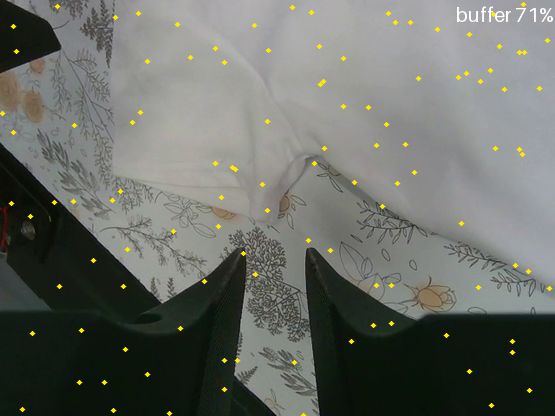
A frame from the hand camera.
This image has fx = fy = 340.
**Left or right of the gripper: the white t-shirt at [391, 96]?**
Right

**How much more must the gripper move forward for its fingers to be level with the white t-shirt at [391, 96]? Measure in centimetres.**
Roughly 8cm

